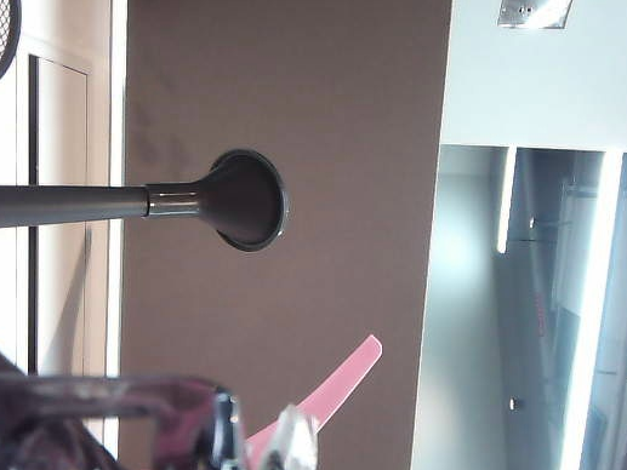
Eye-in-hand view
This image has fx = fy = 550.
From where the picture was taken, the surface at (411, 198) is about 22 in away.
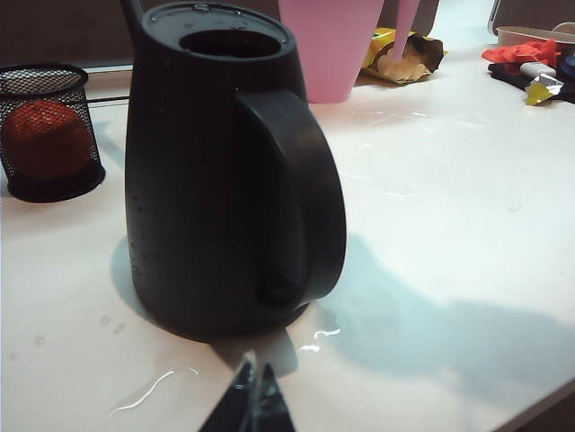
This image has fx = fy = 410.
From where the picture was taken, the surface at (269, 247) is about 9 in away.
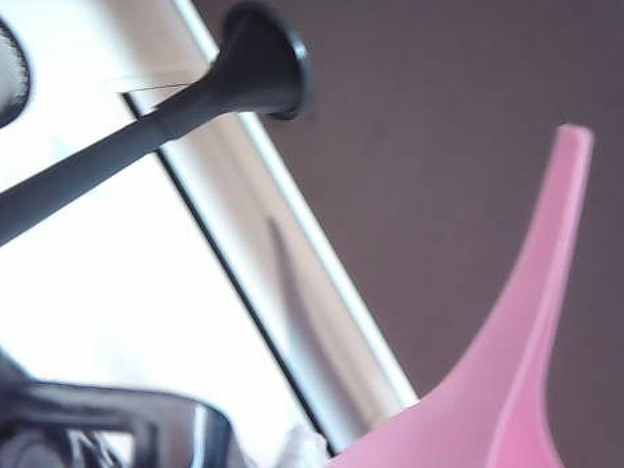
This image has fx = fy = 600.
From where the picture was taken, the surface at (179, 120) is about 11 in away.
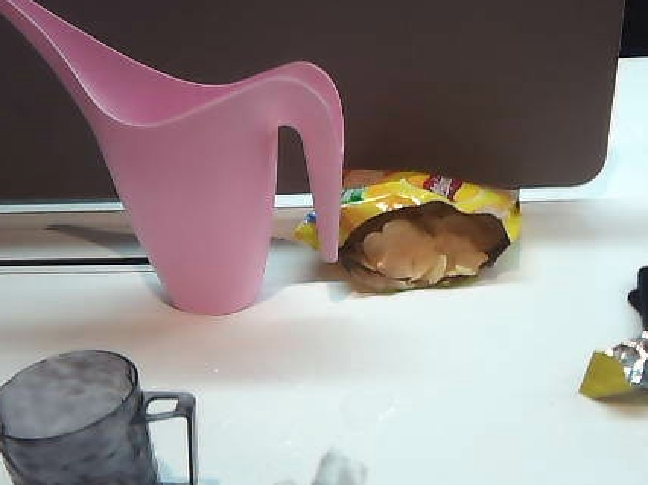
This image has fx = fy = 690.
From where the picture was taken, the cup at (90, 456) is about 14 in away.
